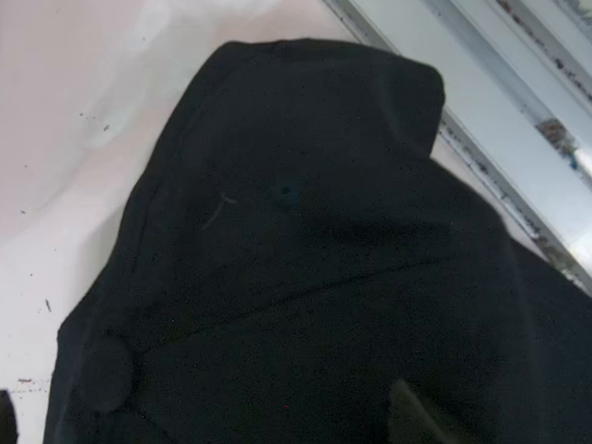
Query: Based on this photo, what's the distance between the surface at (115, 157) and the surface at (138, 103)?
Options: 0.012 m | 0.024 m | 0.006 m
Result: 0.024 m
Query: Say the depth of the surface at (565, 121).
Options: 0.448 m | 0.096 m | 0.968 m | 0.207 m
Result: 0.207 m
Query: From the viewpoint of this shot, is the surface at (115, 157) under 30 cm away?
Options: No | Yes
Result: Yes
